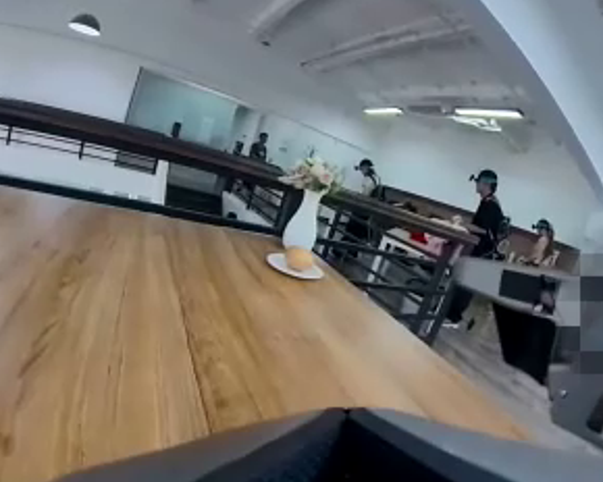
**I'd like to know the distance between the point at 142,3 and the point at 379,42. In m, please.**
Approx. 3.94 m.

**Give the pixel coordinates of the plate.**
279,260

